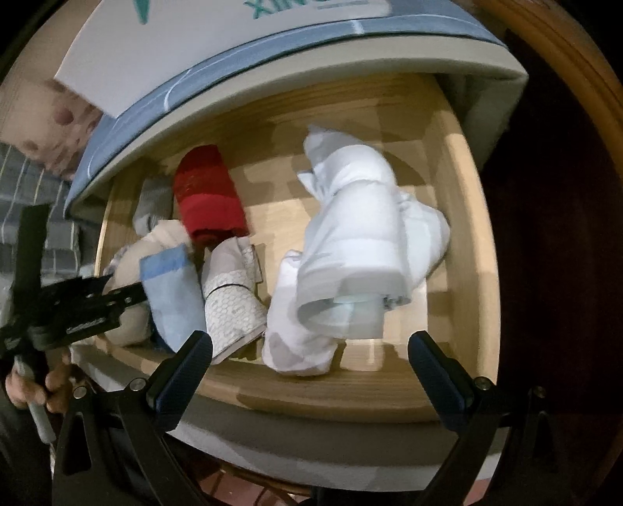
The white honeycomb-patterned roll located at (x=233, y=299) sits 181 mm from the camera.
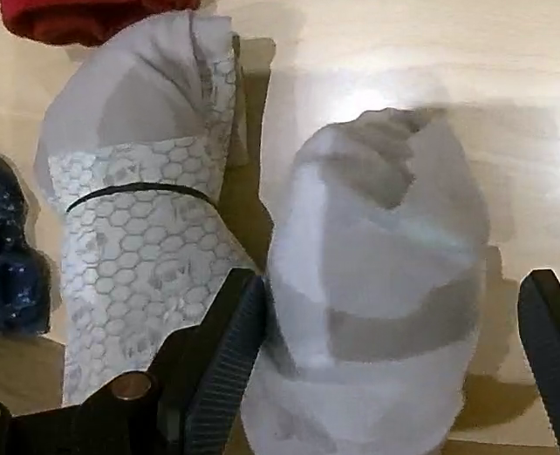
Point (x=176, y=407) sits 78 mm from the camera.
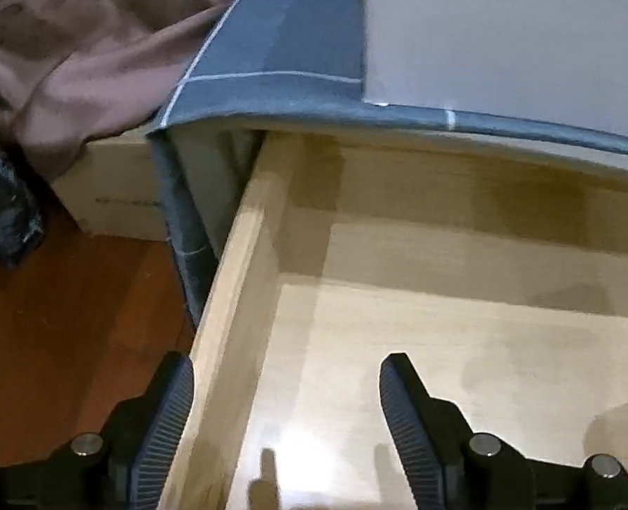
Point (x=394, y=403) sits 106 mm from the camera.
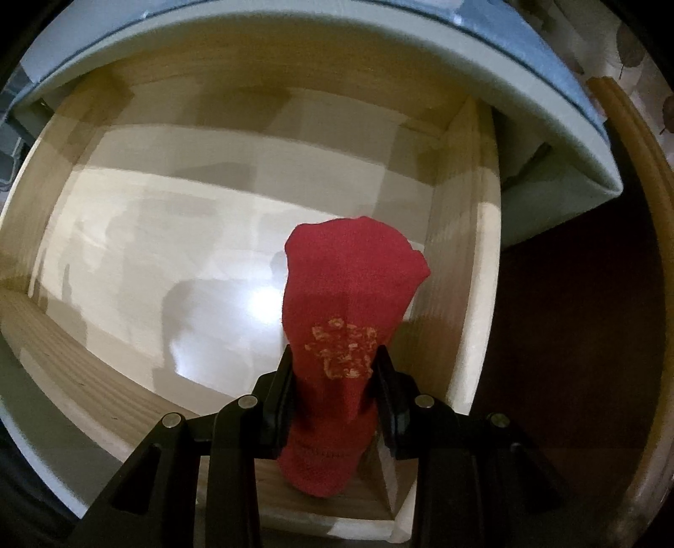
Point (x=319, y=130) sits 190 mm from the camera.
